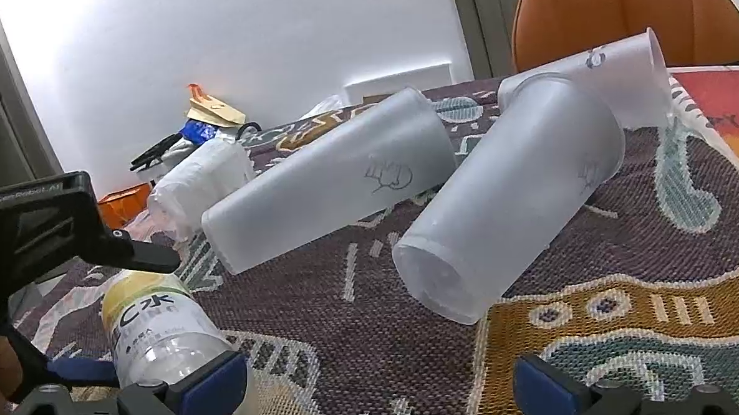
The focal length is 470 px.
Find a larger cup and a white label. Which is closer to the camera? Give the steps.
Larger cup: pixel (557, 143), depth ≈ 23.6 cm
White label: pixel (156, 317), depth ≈ 20.4 cm
Compare the depths: 20.4 < 23.6
Closer to the camera: white label
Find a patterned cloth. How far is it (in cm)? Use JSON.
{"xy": [675, 280], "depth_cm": 19.7}
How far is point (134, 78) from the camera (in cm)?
208.2
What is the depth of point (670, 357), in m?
0.162
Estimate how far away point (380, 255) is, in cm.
30.9
